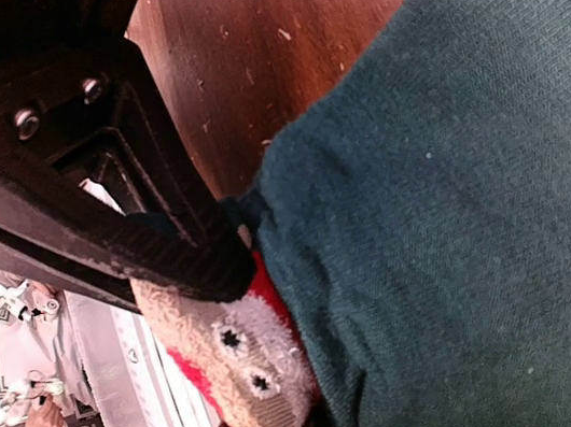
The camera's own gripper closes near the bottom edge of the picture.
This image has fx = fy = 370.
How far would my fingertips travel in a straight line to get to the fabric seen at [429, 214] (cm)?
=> 7.0 cm.
